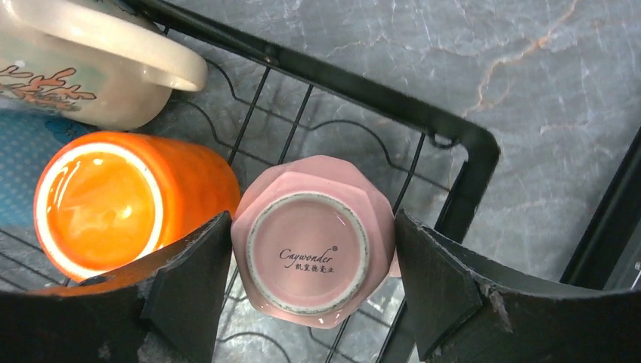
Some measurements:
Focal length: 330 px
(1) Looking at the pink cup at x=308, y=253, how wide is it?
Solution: 65 mm.
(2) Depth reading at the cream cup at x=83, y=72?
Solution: 179 mm.
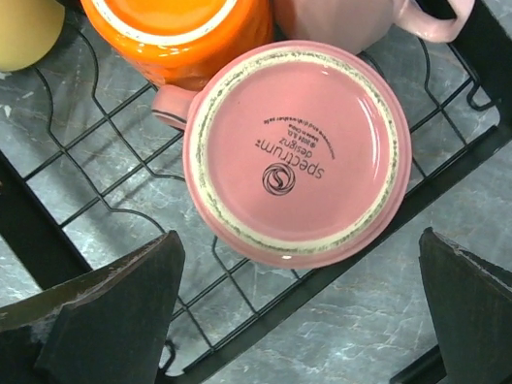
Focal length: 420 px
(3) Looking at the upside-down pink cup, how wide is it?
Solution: 83 mm.
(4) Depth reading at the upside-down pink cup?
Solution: 160 mm.
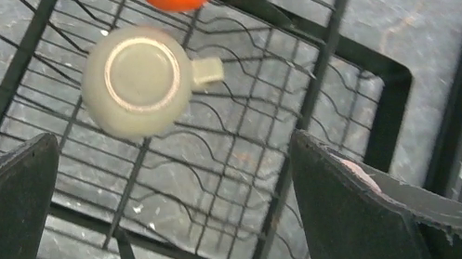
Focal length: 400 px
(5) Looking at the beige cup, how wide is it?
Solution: 64 mm.
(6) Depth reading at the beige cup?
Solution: 215 mm.
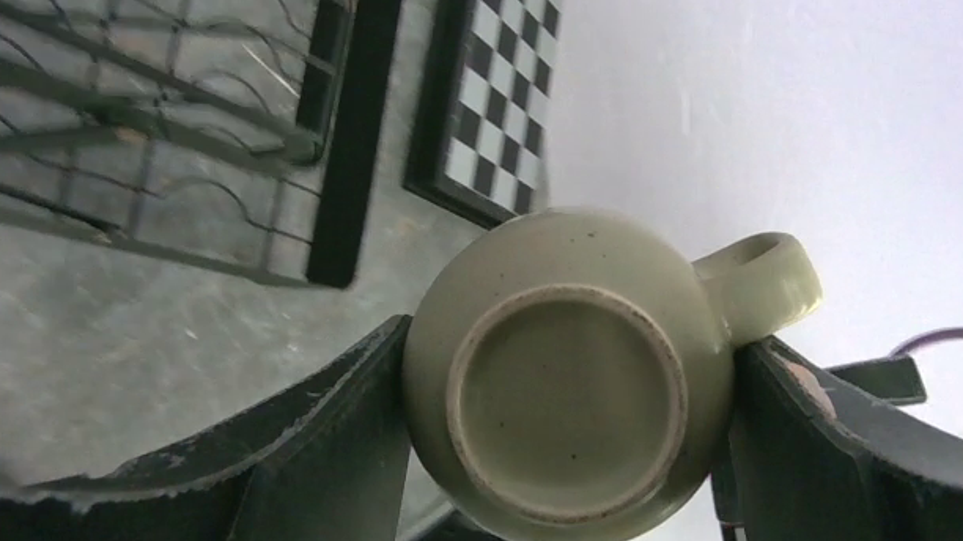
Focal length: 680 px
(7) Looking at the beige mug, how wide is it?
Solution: 56 mm.
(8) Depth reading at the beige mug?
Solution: 112 mm.
